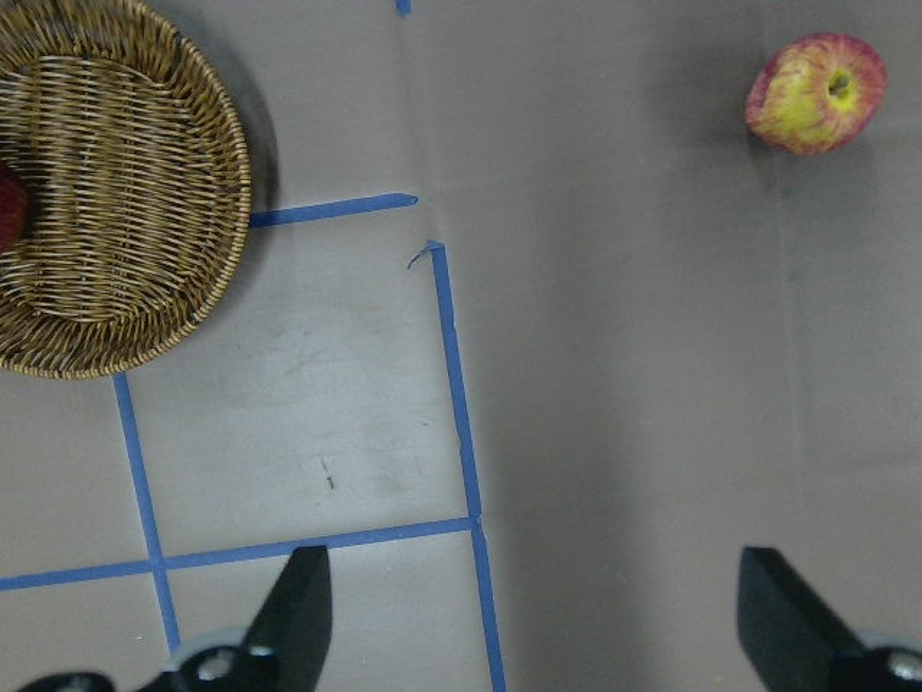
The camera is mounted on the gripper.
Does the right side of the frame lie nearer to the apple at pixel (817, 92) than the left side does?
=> yes
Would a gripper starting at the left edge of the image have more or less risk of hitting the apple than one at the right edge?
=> less
